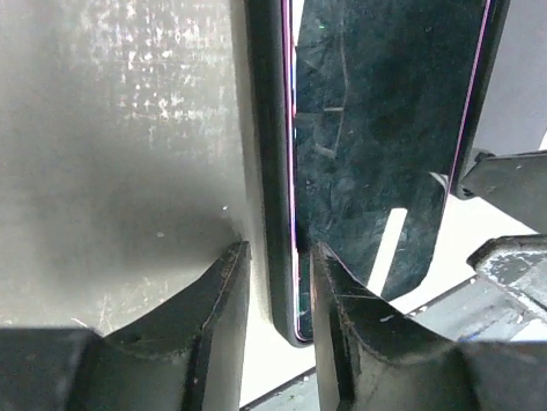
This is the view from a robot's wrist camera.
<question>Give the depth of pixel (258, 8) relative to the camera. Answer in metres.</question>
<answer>Maybe 0.108 metres.</answer>
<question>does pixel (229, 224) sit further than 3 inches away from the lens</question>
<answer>yes</answer>
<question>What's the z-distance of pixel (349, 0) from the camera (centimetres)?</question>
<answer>Maybe 11.2 centimetres.</answer>
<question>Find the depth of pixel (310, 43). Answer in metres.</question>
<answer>The camera is 0.112 metres from pixel (310, 43).</answer>
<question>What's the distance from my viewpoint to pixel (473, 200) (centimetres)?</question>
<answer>24.7 centimetres.</answer>
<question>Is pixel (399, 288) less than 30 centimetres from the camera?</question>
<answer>yes</answer>
